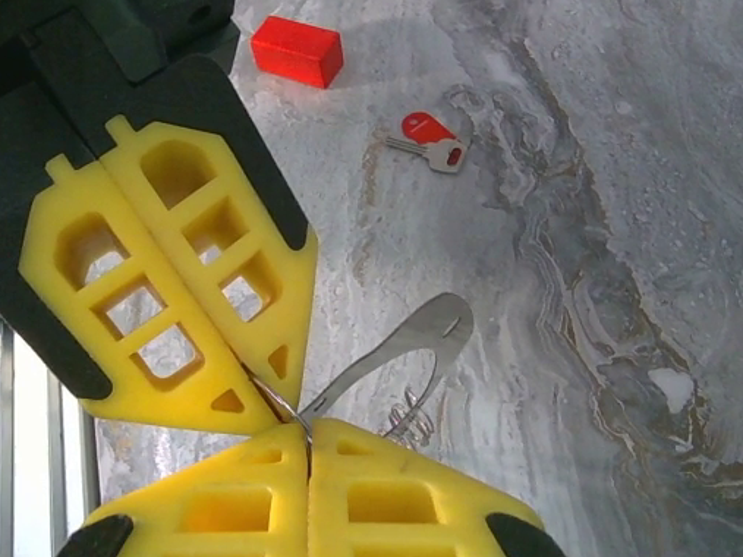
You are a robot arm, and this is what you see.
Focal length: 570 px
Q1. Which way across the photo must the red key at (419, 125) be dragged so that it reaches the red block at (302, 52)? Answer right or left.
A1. left

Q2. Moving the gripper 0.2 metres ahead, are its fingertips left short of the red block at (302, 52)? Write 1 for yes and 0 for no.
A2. 1

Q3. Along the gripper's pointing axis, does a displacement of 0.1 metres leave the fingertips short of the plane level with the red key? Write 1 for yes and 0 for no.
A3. 1

